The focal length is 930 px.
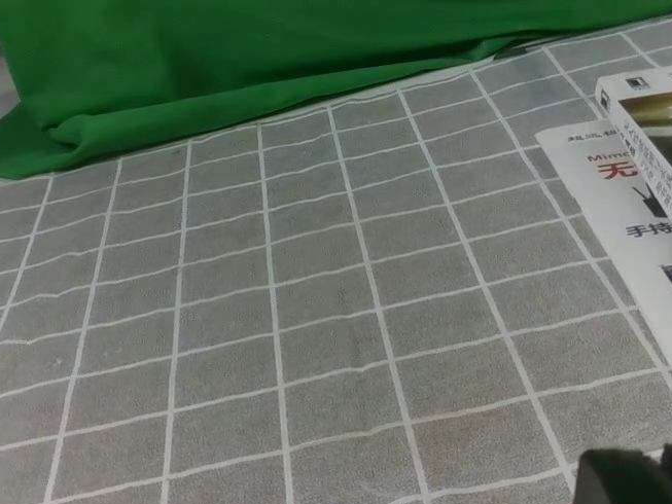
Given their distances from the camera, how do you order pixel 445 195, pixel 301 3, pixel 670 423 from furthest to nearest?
pixel 301 3
pixel 445 195
pixel 670 423

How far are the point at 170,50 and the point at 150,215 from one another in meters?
0.149

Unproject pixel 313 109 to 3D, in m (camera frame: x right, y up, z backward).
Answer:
(-0.015, 0.095, -0.624)

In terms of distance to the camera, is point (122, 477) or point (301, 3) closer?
point (122, 477)

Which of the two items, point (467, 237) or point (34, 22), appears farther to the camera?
point (34, 22)

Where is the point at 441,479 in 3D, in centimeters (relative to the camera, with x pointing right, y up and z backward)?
(3.7, -7.9, -32.2)

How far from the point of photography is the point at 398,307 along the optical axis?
1.359 ft

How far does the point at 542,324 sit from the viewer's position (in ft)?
1.251

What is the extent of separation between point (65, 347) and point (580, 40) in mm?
380

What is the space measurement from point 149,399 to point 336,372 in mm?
83

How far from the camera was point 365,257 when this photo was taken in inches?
17.93

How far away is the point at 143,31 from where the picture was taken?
0.632 metres

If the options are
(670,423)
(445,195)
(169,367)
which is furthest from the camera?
(445,195)

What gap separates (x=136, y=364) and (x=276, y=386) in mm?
76

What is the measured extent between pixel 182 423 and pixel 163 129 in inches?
12.37

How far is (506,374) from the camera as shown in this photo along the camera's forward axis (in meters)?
0.361

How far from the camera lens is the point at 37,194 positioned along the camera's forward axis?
0.615m

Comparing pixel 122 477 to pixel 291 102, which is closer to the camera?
pixel 122 477

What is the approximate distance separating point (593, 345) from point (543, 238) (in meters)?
0.083

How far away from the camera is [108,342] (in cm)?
44.3

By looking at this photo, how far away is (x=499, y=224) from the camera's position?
0.452 metres

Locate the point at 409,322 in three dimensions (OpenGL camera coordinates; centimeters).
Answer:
(3.2, -3.1, -40.3)

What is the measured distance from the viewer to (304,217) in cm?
50.4
